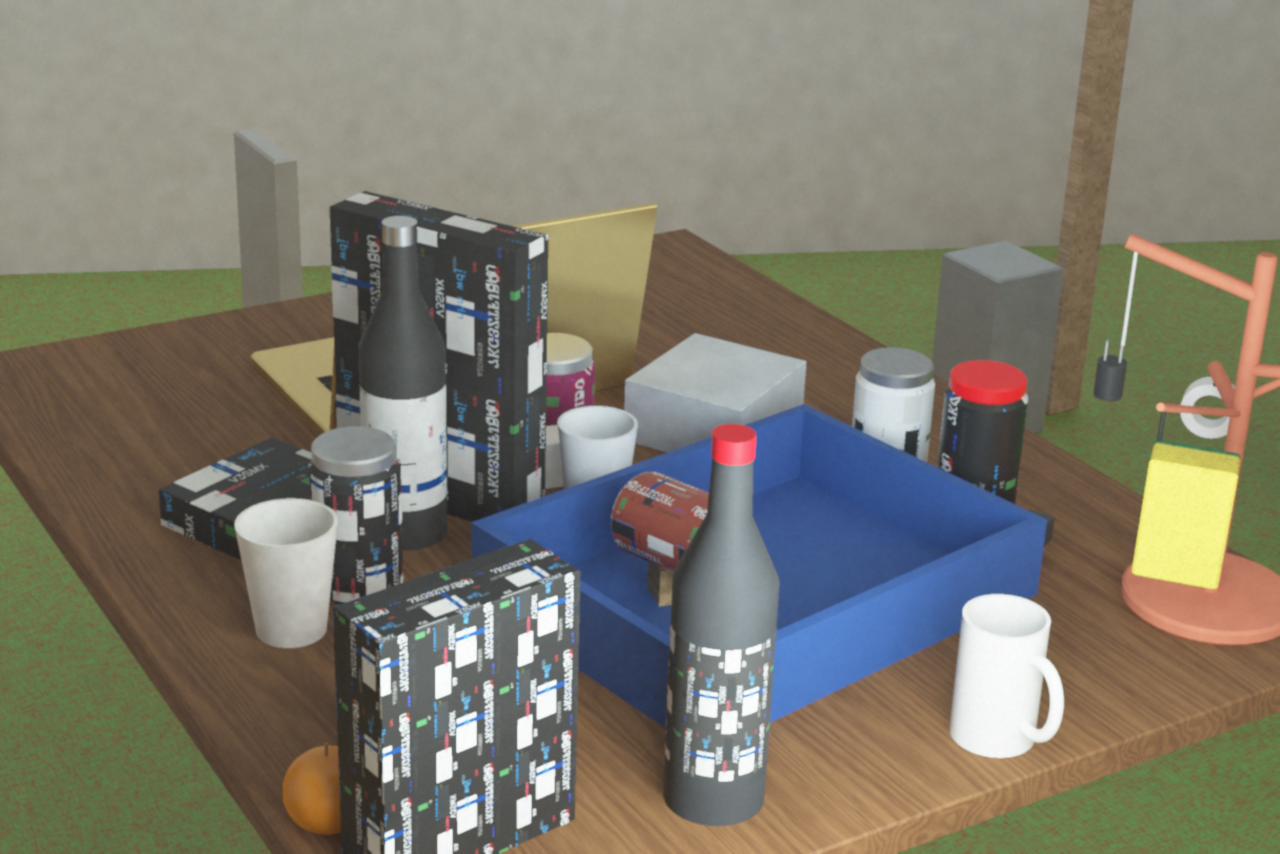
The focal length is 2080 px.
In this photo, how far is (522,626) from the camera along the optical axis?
1.414m

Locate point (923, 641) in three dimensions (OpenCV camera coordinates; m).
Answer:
(0.239, 0.181, 1.749)

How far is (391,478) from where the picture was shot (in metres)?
1.750

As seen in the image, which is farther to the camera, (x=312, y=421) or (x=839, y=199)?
(x=839, y=199)

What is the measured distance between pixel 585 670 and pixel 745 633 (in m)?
0.279

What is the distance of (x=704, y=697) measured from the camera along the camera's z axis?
1.475 meters

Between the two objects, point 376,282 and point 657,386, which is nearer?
point 376,282

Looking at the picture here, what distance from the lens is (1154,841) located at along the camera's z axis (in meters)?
2.685

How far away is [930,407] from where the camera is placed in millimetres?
1988

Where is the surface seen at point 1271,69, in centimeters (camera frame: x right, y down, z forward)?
(139.3, -78.8, 458.0)

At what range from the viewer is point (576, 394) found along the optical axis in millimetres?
2017

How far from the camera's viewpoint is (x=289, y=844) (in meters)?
1.485

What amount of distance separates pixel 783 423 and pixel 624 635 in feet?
1.344

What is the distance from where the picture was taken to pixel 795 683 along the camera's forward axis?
1649 mm

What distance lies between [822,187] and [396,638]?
330.4cm

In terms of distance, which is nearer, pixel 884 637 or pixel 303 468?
pixel 884 637

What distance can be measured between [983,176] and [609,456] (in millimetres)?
2884
